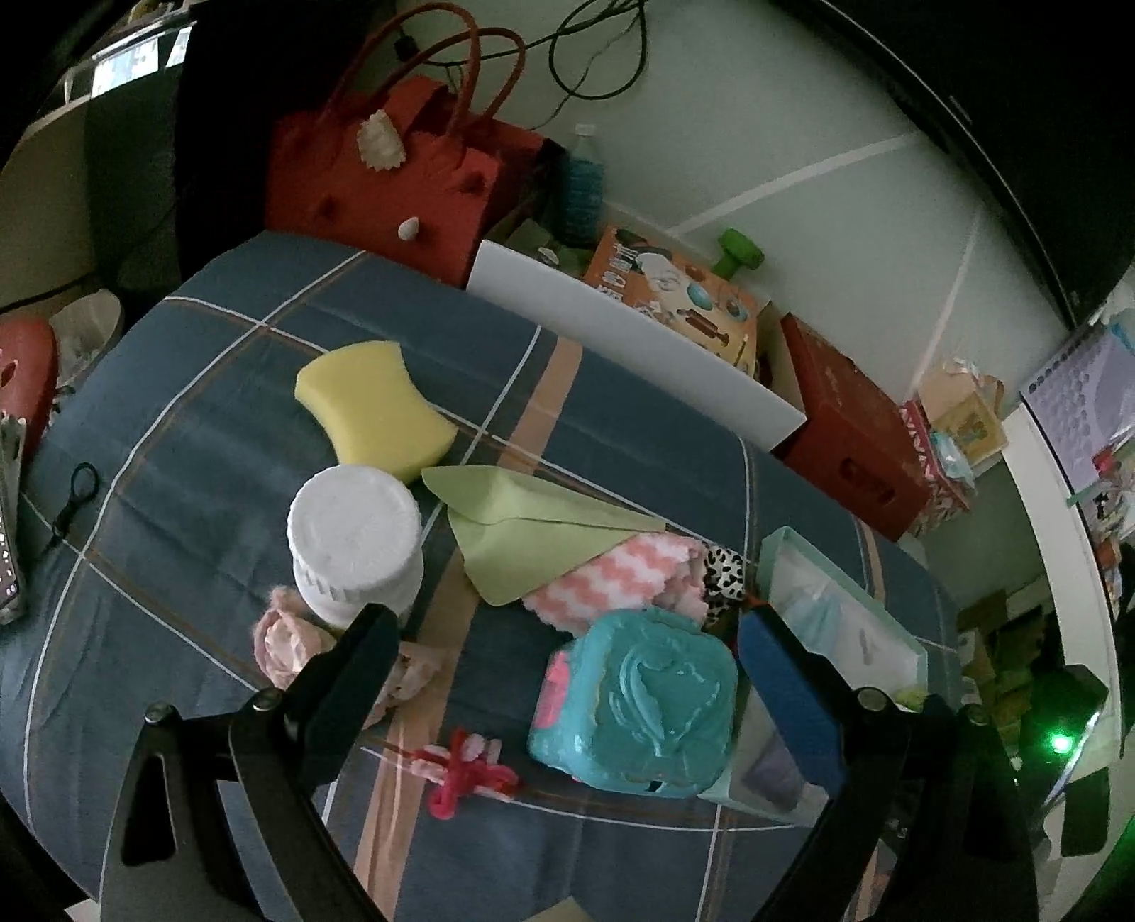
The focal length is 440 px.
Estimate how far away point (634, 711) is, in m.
0.153
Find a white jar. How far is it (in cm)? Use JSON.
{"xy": [354, 546], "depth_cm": 13.2}
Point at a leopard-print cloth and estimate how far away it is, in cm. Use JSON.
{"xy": [723, 571], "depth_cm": 21.7}
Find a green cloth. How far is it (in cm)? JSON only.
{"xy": [525, 532], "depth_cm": 23.5}
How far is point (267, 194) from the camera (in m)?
0.327
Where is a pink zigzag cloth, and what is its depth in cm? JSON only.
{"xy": [617, 579], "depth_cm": 21.4}
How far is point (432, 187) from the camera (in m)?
0.336
